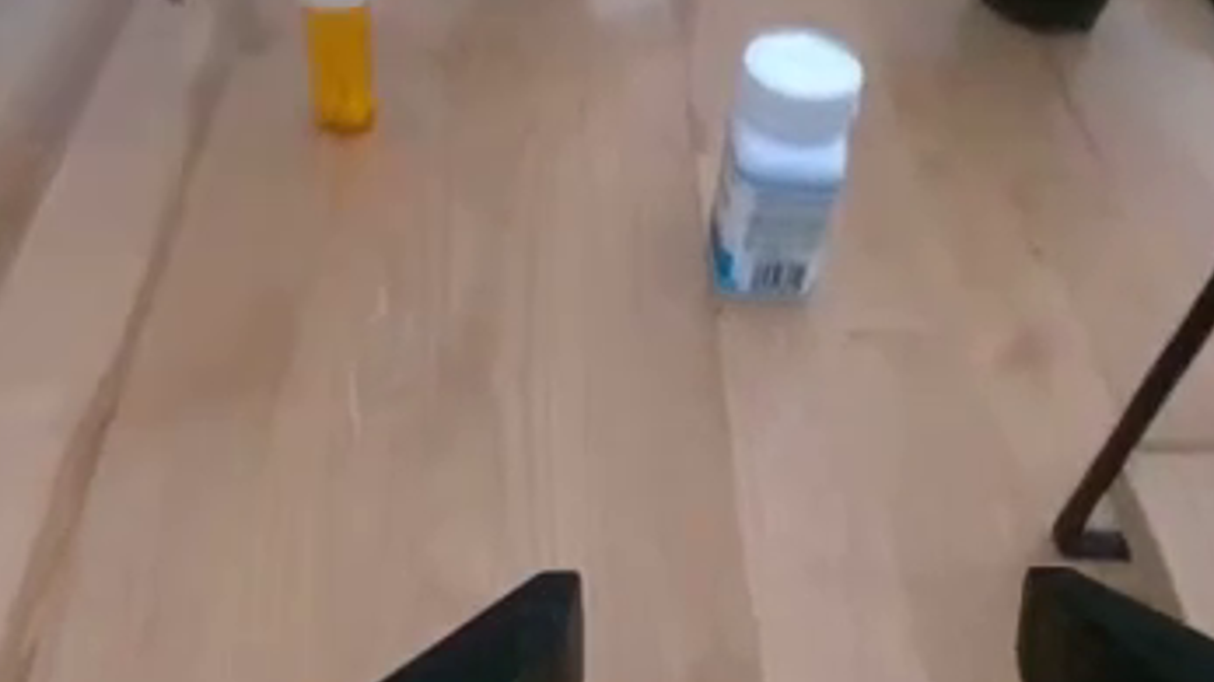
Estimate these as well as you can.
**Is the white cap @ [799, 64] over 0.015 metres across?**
yep

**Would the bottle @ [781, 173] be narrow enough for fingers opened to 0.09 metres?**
yep

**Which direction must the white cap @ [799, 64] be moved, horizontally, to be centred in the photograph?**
left

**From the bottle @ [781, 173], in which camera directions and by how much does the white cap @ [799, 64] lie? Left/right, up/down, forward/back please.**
0.01 metres right, 0.03 metres up, 0.01 metres back

